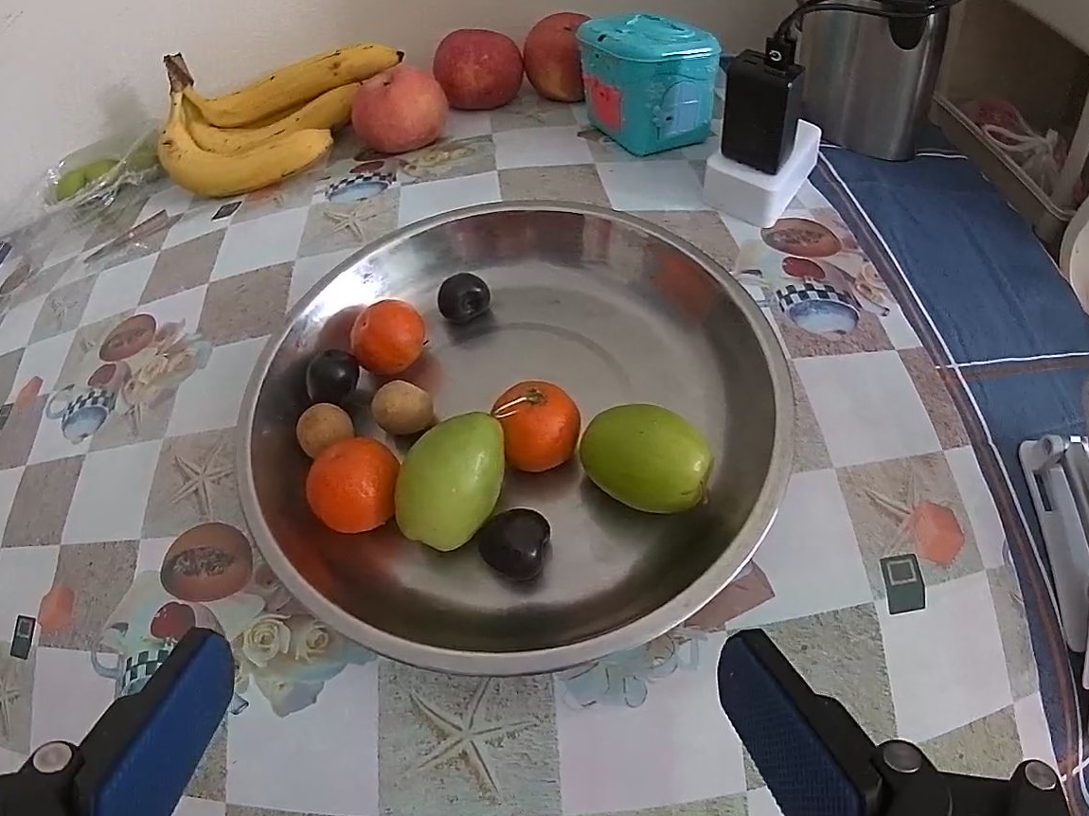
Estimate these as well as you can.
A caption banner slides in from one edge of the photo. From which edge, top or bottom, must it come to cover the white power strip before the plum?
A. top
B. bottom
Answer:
A
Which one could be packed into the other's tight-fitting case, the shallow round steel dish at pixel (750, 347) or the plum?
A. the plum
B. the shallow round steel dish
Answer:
A
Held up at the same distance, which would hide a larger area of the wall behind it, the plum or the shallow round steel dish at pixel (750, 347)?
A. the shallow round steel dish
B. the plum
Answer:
A
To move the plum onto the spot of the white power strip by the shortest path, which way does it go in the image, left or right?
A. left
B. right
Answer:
B
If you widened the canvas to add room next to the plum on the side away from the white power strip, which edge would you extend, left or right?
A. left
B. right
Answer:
A
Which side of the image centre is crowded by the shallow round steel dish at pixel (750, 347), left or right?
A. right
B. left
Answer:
A
